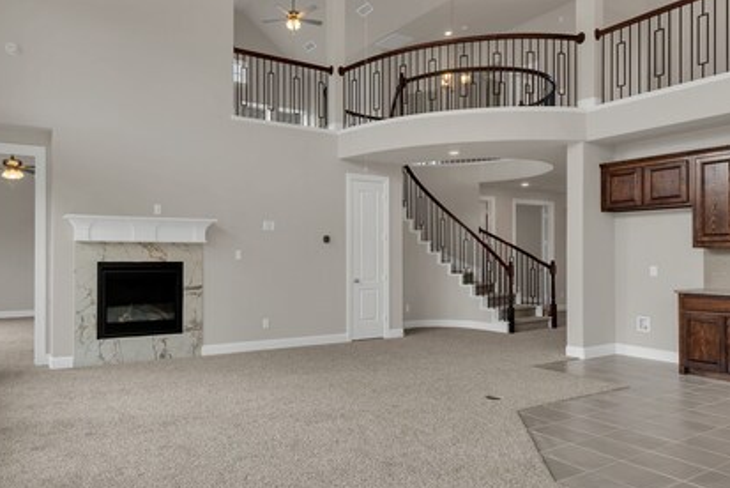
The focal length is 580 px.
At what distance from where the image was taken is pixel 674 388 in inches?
238

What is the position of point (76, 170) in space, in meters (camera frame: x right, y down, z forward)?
(-3.33, -0.85, 6.35)

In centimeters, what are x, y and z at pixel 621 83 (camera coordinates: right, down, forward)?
(320, -203, 793)

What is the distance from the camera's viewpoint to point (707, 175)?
6.81 m

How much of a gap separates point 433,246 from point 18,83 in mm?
7171

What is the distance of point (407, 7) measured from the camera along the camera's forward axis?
1234 centimetres

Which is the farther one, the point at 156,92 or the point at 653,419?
the point at 156,92

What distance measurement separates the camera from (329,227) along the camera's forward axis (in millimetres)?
8468

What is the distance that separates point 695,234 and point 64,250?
7042mm

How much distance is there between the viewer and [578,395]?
5.61 m

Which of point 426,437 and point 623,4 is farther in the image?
point 623,4

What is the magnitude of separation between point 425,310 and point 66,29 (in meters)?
7.24

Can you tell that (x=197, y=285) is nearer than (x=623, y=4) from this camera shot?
Yes

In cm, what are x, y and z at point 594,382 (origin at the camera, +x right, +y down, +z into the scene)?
(226, 139, 617)

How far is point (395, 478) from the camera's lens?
3289 mm

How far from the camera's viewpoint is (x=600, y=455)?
154 inches

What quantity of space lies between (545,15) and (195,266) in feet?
31.3

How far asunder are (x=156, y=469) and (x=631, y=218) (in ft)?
21.7

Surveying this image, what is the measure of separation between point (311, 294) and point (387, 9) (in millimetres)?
7123

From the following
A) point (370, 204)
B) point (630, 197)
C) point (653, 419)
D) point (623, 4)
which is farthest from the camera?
point (623, 4)

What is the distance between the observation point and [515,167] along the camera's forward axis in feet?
36.4

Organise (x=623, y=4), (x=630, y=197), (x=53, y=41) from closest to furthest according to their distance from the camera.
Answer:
(x=53, y=41) → (x=630, y=197) → (x=623, y=4)

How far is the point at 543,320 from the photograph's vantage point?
36.7ft
